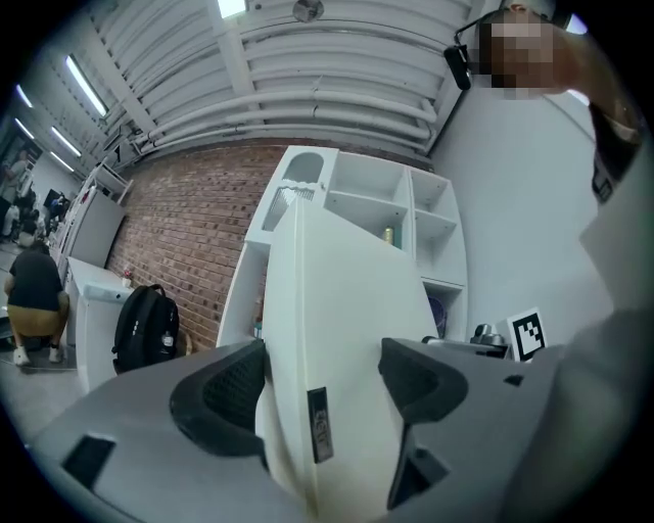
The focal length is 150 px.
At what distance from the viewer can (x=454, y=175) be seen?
0.954 meters

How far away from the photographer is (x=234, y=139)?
54.90 inches

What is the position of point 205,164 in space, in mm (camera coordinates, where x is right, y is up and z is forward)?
(-1323, 1070, 1268)

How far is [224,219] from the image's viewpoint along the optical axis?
1042 millimetres

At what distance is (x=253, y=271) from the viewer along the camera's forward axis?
729 mm

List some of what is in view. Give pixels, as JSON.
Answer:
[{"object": "flat panel", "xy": [337, 338]}]

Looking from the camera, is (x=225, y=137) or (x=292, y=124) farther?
(x=225, y=137)

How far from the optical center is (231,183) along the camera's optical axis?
3.777 feet

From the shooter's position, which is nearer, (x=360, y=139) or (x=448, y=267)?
(x=448, y=267)

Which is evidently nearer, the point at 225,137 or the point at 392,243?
the point at 392,243

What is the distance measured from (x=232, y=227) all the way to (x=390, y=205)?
105.4cm

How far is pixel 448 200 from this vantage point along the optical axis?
0.767 m

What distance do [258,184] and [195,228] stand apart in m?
0.632

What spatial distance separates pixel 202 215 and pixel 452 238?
178.2cm

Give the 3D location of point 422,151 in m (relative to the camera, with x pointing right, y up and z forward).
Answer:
(1.024, 1.191, 1.292)

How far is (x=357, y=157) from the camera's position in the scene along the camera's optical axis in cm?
80.7

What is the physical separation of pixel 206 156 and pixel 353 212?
74.05 inches

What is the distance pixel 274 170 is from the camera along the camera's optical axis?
1.180 meters
